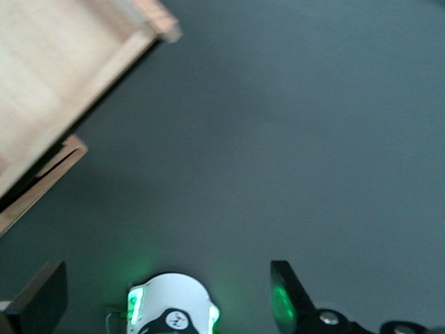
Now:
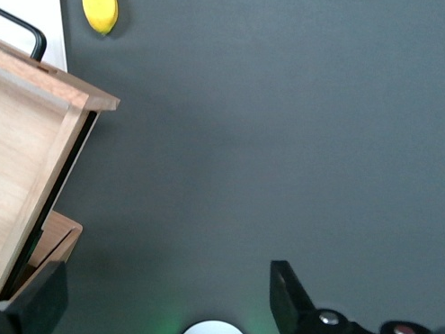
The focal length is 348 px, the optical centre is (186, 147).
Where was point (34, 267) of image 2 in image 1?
[37, 179]
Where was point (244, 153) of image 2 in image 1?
[270, 128]
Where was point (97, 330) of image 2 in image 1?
[70, 250]
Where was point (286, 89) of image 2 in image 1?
[336, 79]
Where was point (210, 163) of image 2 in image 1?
[235, 127]
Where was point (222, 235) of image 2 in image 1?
[220, 200]
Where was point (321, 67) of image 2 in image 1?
[378, 69]
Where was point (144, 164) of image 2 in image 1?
[168, 106]
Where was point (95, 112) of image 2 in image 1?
[161, 41]
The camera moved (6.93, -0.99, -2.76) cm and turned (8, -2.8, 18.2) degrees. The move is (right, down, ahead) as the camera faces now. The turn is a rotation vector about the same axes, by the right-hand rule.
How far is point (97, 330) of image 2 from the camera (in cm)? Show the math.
Match in image 1: (70, 250)
Lens distortion: small
With the camera's turn undone = (70, 250) rotated by (-8, 2.8, -18.2) degrees = (129, 334)
Disparity in x = 129 - 97 = 32 px
Pixels from centre = 129 - 186 = -57 px
Depth = (focal length * move right - pixels from centre * move ahead) / disparity = (348 * 6.93 - (-57) * (-2.76)) / 32 = (2411.64 - 157.32) / 32 = 2254.32 / 32 = 70.4 cm
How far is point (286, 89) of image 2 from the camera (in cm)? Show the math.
Match in image 1: (336, 79)
Lens distortion: small
With the camera's turn undone = (336, 79) rotated by (-8, 2.8, -18.2) degrees = (331, 81)
Disparity in x = 331 - 286 = 45 px
Pixels from centre = 331 - 186 = 145 px
Depth = (focal length * move right - pixels from centre * move ahead) / disparity = (348 * 6.93 - 145 * (-2.76)) / 45 = (2411.64 - (-400.2)) / 45 = 2811.84 / 45 = 62.5 cm
